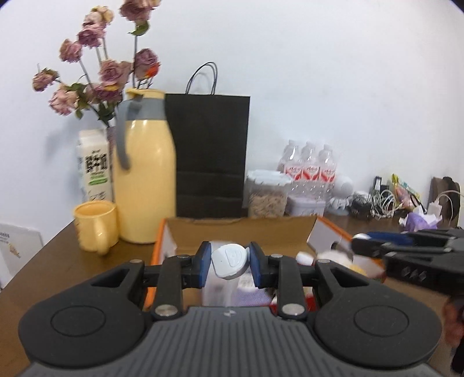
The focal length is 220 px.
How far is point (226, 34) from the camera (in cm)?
54.3
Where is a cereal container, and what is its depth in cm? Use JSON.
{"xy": [268, 194], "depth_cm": 55.8}
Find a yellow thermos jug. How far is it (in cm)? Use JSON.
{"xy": [143, 180], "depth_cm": 39.0}
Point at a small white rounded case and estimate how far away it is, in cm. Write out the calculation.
Pixel: (229, 260)
Endpoints: (230, 243), (231, 280)
Span in pixels = sqrt((231 - 230)**2 + (280 - 243)**2) = 37 px
Real span ~ 2.4 cm
Distance from the camera = focal length * real span / span in pixels = 220 * 2.4 / 37 = 14.3 cm
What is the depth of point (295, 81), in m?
0.608
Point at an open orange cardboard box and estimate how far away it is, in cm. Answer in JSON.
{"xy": [240, 232], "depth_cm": 42.4}
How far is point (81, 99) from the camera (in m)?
0.405
